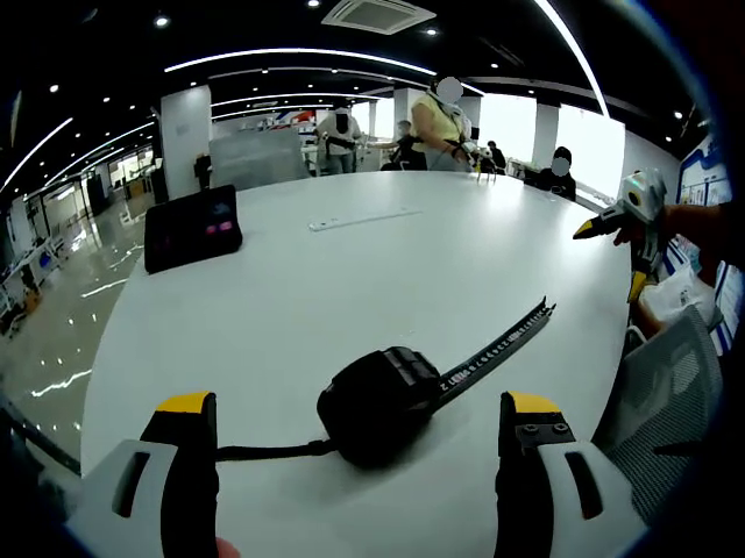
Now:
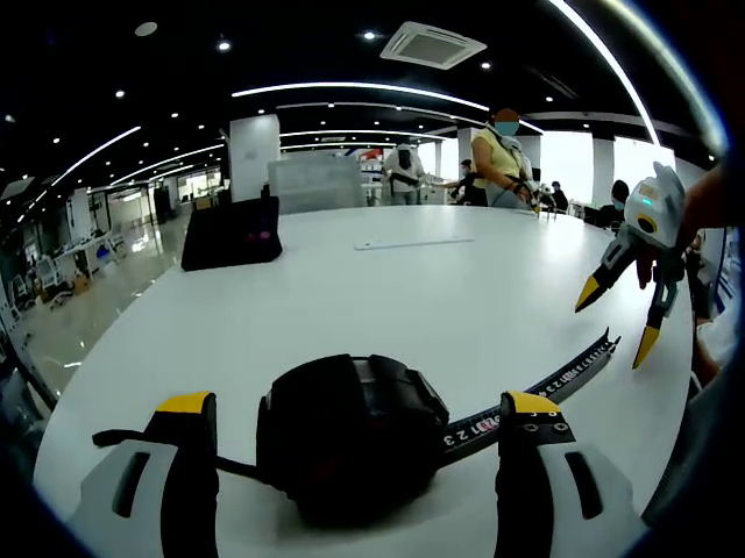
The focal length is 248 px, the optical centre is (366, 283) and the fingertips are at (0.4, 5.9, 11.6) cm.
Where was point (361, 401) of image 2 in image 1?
[401, 379]
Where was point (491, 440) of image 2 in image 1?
[465, 387]
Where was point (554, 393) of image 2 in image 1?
[504, 350]
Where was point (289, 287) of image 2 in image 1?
[257, 277]
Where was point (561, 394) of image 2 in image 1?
[509, 350]
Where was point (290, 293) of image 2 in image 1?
[259, 283]
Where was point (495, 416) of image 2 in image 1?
[463, 371]
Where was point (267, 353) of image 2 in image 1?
[254, 346]
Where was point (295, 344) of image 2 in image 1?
[278, 333]
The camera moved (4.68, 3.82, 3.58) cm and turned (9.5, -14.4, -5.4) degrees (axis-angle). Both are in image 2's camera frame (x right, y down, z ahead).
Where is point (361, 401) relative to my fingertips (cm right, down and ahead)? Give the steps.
Match in image 1: (401, 379)
Lens distortion: small
Without the rotation = (401, 379) rotated by (-9.5, 14.4, 5.4) degrees = (462, 446)
Parallax in x = 462 - 361 = 101 px
Pixels from centre = 462 - 366 = 96 px
Depth = (focal length * move right - pixels from centre * move ahead) / parallax = (248 * 4.68 - 96 * 3.58) / 101 = (1160.64 - 343.68) / 101 = 816.96 / 101 = 8.1 cm
Right of the camera ≈ -0.2 cm
Down from the camera ≈ 4.2 cm
From the fingertips = (right, down, depth) - fingertips = (-0.2, 4.2, 8.1) - (0.4, 5.9, 11.6) = (-0.6, -1.7, -3.5) cm
Between the fingers? maybe
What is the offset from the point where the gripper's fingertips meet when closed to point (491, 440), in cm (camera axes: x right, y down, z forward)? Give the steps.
Match in image 1: (465, 387)
Lens distortion: too large to triangulate
Estimated depth ≈ 12.3 cm
Right of the camera ≈ 8.3 cm
Down from the camera ≈ 10.4 cm
From the fingertips = (right, down, depth) - fingertips = (8.3, 10.4, 12.3) - (0.4, 5.9, 11.6) = (7.9, 4.5, 0.7) cm
Between the fingers? no
